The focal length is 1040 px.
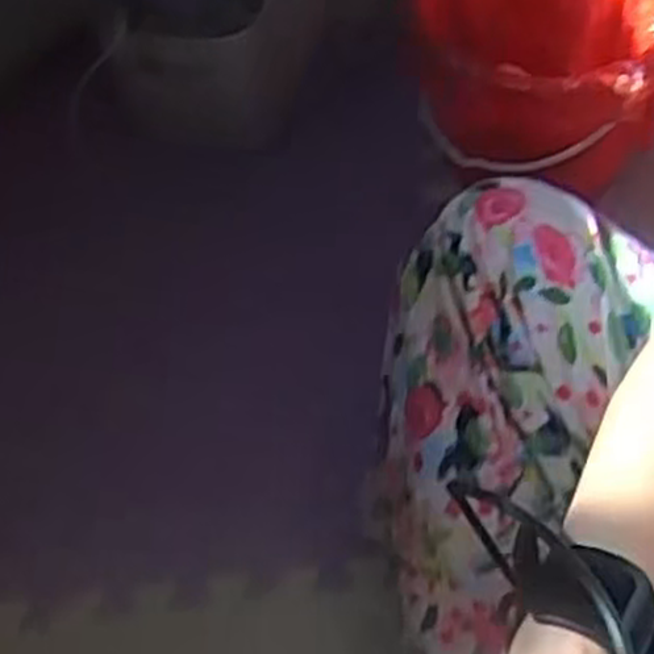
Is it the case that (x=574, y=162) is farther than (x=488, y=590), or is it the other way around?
(x=574, y=162)

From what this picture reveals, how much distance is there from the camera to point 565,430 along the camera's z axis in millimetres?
539

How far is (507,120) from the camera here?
70.9 centimetres

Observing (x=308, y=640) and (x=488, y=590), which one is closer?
(x=488, y=590)

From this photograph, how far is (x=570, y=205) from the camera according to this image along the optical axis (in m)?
0.565

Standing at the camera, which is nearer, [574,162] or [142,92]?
[574,162]

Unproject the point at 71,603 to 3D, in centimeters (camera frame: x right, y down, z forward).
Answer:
(-16.1, 17.7, 69.6)

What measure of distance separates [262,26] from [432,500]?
39.7 cm

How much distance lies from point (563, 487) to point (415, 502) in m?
0.085

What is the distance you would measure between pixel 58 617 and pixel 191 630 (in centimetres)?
9.0

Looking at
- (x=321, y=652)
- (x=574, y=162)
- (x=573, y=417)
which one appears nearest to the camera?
(x=573, y=417)

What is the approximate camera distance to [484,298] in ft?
1.793

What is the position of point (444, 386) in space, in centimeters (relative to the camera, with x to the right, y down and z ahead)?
(6.5, 3.3, 57.0)

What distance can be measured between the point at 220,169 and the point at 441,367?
0.372 metres

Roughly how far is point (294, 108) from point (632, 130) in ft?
0.896

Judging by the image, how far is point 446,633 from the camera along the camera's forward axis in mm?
562

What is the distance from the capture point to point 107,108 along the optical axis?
830mm

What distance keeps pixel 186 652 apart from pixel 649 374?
14.31 inches

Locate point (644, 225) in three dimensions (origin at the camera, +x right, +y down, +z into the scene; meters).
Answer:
(0.266, -0.085, 0.849)

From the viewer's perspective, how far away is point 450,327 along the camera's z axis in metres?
0.566

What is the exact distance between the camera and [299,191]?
891 millimetres

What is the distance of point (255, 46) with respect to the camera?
79.5cm

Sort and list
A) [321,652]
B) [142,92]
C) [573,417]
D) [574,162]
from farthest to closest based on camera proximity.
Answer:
[142,92]
[574,162]
[321,652]
[573,417]
